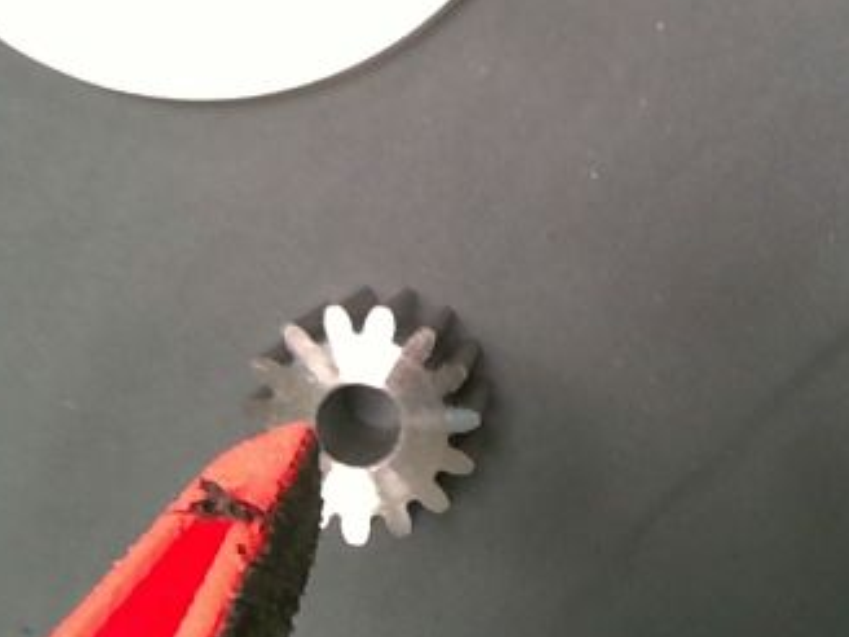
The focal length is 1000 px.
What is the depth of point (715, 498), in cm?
19.6
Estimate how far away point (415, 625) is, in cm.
19.8
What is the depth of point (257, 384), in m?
0.195
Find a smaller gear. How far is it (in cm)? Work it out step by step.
Location: (371, 384)
Edge pixels: (327, 309), (443, 511)
Size in pixels = sqrt((443 - 327)^2 + (511 - 309)^2) = 233 px
Real size ≈ 4.1 cm
Distance from the camera = focal length * real size / size in pixels = 1000 * 4.1 / 233 = 17.6 cm
